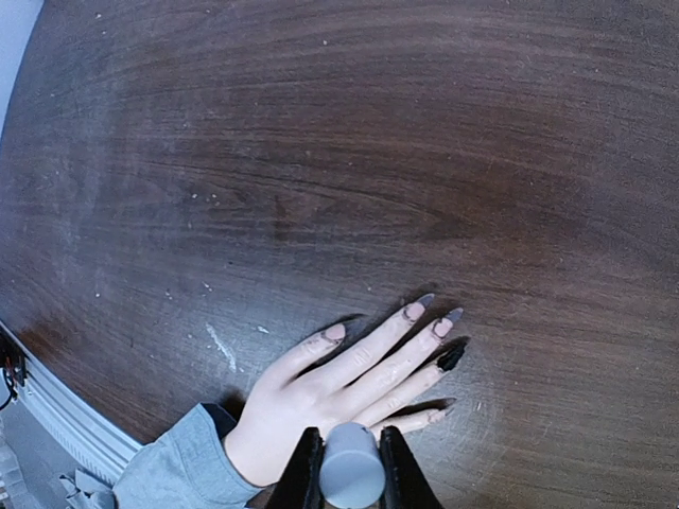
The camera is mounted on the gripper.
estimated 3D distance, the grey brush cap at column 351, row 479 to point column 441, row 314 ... 0.163 meters
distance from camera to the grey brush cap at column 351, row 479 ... 0.067 meters
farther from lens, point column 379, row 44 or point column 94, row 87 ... Point column 94, row 87
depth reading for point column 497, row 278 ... 0.207 meters
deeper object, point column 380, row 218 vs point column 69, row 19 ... Point column 69, row 19
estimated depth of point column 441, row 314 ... 0.218 meters
